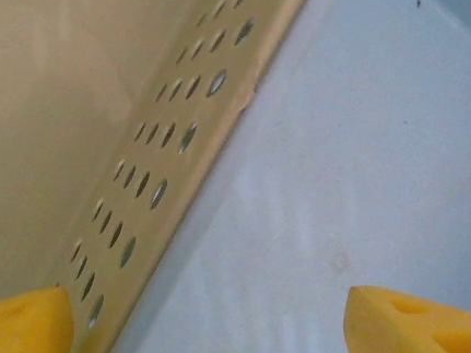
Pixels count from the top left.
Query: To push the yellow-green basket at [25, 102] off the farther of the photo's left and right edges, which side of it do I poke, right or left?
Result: Left.
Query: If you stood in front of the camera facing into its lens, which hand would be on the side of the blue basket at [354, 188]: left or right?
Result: Left.
